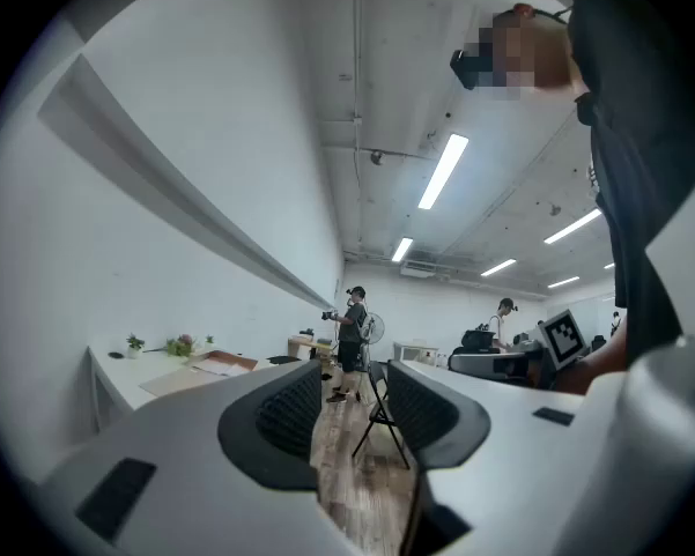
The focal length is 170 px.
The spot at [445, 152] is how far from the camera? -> approximately 1.42 m
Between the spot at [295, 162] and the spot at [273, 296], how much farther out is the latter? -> approximately 0.37 m
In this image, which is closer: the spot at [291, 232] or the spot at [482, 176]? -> the spot at [291, 232]
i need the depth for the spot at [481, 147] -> approximately 1.52 m
